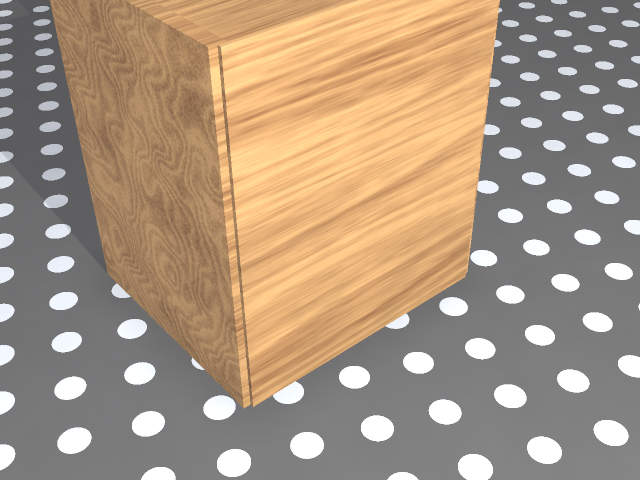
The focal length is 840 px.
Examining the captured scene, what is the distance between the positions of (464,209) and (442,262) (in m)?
0.052

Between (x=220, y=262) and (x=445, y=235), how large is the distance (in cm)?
22.8

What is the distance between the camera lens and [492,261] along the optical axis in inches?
31.34

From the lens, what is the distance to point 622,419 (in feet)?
2.104

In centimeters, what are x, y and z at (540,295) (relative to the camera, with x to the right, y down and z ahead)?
(19.8, 5.0, 75.6)

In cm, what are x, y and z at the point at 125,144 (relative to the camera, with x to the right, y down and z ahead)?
(-14.4, -7.1, 62.7)

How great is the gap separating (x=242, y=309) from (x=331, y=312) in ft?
0.308

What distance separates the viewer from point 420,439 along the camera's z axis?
62.8cm

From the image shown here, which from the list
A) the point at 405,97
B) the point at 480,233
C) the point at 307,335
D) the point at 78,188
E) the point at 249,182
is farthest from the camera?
the point at 78,188

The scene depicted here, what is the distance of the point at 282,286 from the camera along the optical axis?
61.0cm

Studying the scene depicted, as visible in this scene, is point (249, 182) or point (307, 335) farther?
point (307, 335)

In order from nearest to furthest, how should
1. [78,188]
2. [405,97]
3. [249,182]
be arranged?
[249,182] < [405,97] < [78,188]

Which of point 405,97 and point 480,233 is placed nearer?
point 405,97

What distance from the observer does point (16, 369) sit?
691mm

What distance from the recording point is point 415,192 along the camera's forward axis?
66.4 centimetres

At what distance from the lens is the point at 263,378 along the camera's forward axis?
0.647 metres

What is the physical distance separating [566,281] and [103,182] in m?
0.420

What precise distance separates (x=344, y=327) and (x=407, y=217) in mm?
103

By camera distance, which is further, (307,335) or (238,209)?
(307,335)

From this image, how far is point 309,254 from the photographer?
614 mm

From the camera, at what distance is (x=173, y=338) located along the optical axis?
2.353 feet

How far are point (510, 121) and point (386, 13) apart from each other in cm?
49.5

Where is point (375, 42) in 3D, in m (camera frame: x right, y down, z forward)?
(0.037, -0.130, 0.556)
